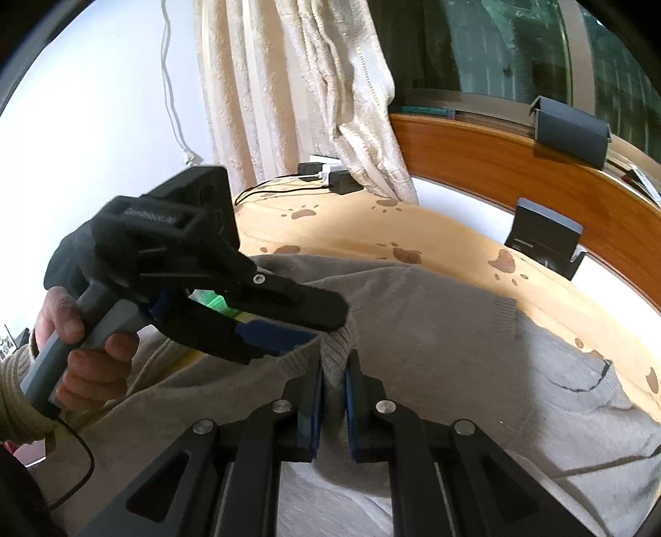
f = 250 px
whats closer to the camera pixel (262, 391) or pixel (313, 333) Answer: pixel (313, 333)
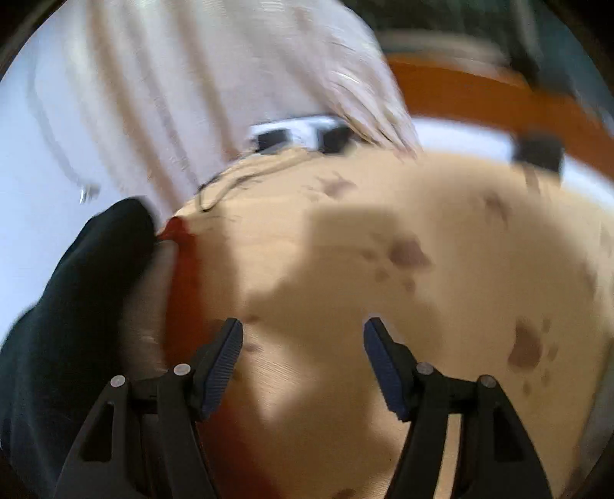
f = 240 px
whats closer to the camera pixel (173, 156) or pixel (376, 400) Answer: pixel (376, 400)
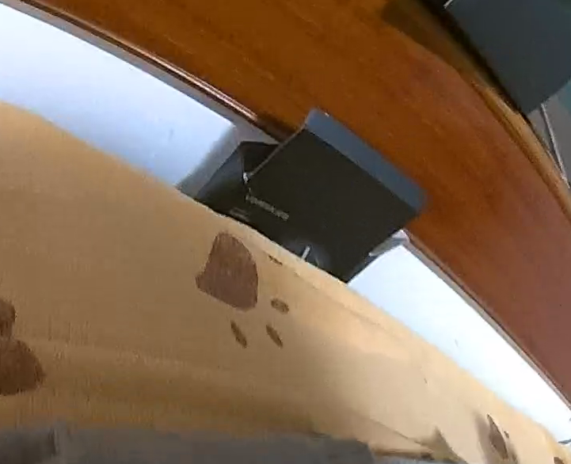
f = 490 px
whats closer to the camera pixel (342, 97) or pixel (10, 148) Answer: pixel (10, 148)
